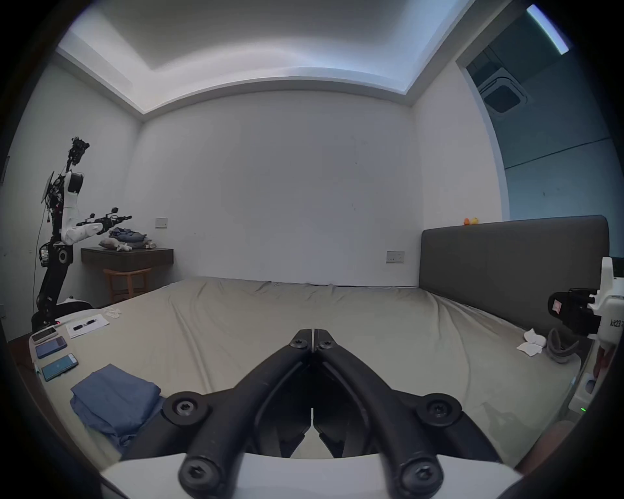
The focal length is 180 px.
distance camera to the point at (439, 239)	1.19 metres
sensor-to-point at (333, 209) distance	1.44 metres
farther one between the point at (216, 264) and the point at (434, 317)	The point at (216, 264)
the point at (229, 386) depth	0.33 metres
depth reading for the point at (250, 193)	1.42 metres
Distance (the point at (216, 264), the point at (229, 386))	1.28 metres
